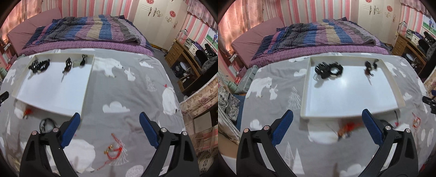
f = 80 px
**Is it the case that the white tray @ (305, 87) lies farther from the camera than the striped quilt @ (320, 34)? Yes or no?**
No

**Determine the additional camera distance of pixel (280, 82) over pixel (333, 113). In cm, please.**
About 6.7cm

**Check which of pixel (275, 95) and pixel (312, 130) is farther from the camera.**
Pixel (275, 95)

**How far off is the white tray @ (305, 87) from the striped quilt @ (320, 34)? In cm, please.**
About 117.6cm

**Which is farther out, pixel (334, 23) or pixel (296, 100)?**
Pixel (334, 23)

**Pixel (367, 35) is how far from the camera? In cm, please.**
About 106.1cm

